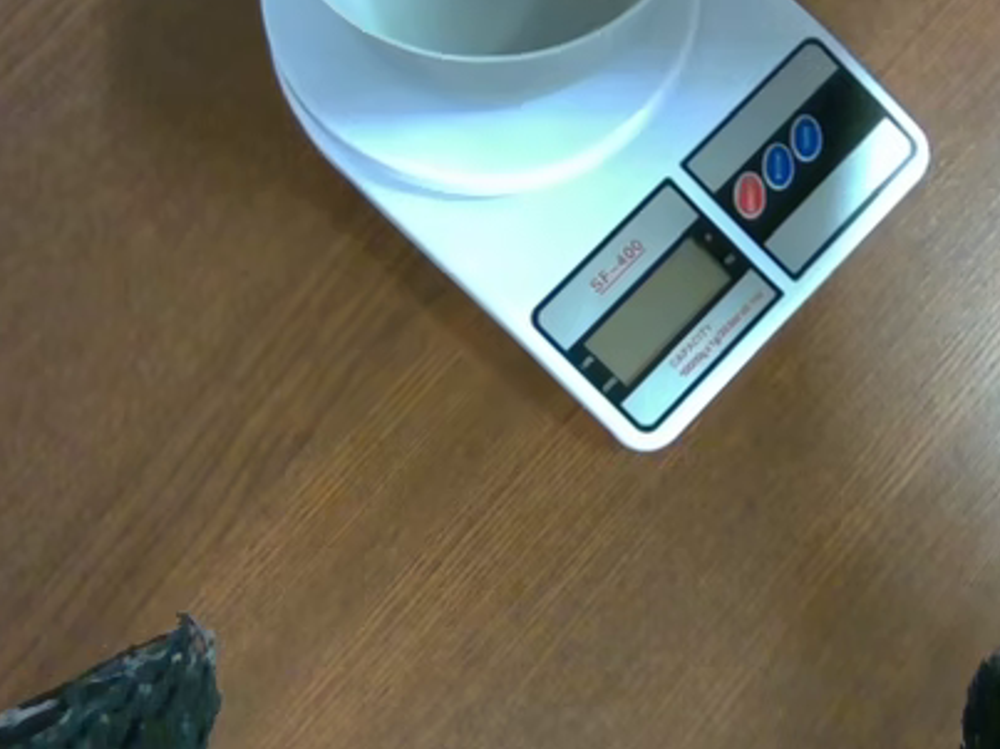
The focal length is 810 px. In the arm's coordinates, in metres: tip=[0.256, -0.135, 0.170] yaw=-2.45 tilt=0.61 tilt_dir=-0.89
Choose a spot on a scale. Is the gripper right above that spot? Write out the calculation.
Scale: pixel (638, 204)
Where the gripper would land: (598, 586)
Offset right in the picture ≈ 0.012 m
Offset up in the picture ≈ 0.126 m
Picture right, in the arm's axes = (cos(yaw), sin(yaw)) = (cos(-2.45), sin(-2.45)) = (-0.770, -0.638)
Picture up, in the arm's axes = (-sin(yaw), cos(yaw)) = (0.638, -0.770)
Move = offset right × picture right + offset up × picture up = 0.012 × (-0.770, -0.638) + 0.126 × (0.638, -0.770) = (0.071, -0.105) m
New position = tip + move = (0.256, -0.135) + (0.071, -0.105) = (0.327, -0.240) m
Length of the move = √(0.071² + (-0.105)²) = 0.127 m
Lined up (within 0.02 m)? 0.127 ≥ 0.02, so no
